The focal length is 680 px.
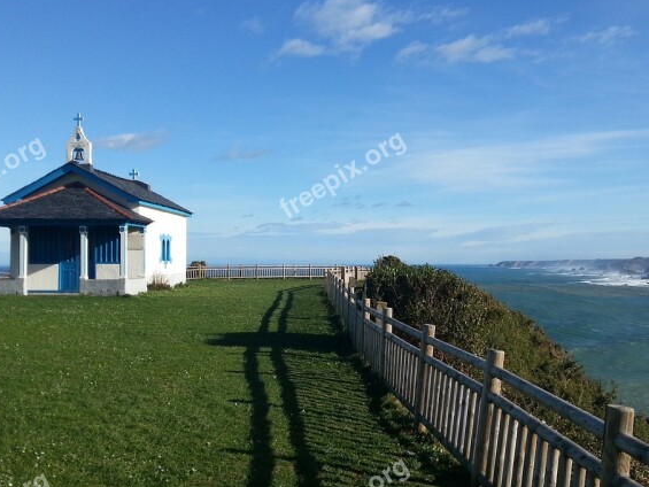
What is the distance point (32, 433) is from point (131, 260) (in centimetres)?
2068

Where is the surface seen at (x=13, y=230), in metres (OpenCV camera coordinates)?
(-11.55, -0.51, 26.37)

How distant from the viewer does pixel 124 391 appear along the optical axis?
927cm

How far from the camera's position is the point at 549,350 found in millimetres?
16828

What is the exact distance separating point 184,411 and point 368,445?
2.37 metres

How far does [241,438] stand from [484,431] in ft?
8.89

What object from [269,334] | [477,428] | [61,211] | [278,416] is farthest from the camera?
[61,211]

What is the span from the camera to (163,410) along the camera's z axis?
8265 mm

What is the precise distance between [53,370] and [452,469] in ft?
21.7

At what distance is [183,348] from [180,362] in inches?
60.3

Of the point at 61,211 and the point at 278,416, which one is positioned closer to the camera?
the point at 278,416

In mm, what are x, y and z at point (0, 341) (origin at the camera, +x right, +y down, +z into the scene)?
(-6086, 1844, 13455)

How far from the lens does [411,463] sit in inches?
259

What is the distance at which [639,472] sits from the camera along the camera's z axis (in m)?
7.14

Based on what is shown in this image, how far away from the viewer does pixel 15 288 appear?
84.0 ft

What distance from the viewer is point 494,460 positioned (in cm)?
539

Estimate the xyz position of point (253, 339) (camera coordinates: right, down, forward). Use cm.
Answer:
(-146, 199, 1444)

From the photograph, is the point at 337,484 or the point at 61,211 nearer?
the point at 337,484

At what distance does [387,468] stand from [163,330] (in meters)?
10.3

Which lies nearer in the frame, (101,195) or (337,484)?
(337,484)

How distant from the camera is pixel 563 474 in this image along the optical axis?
4.24 meters

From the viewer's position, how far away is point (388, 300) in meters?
15.7

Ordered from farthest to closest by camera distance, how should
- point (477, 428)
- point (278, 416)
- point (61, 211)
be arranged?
point (61, 211) → point (278, 416) → point (477, 428)
